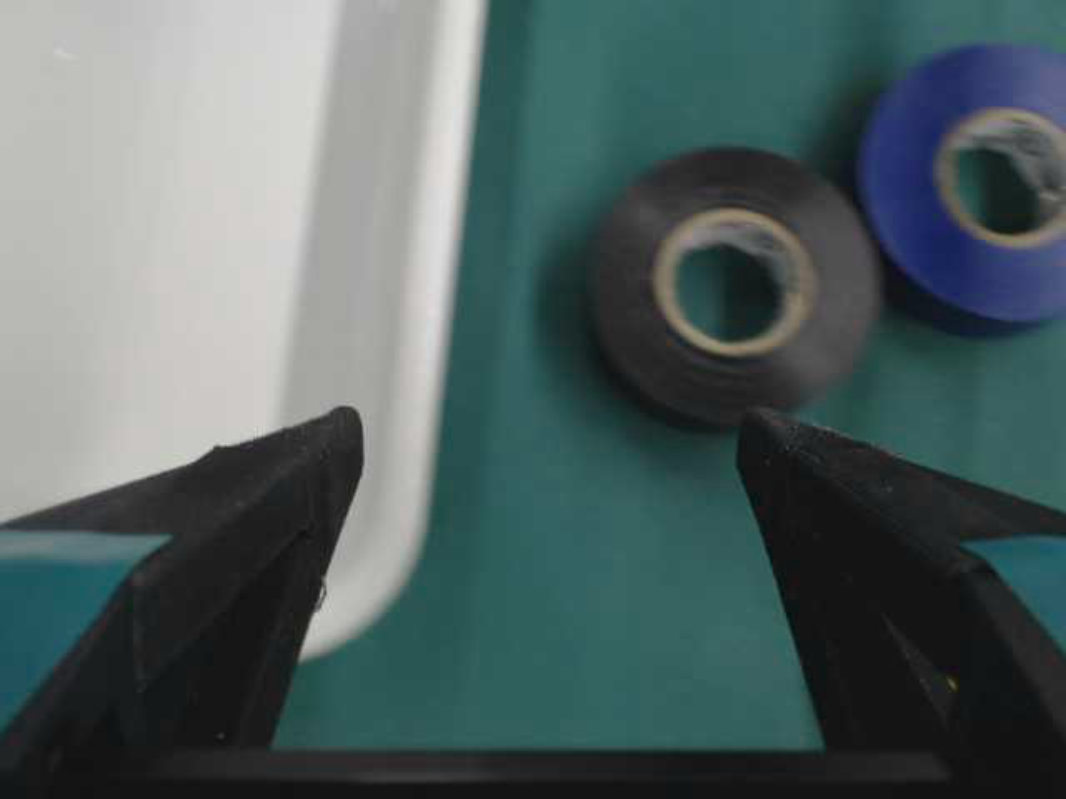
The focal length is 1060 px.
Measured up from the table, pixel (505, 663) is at 0 cm.
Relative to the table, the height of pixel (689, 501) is 0 cm.
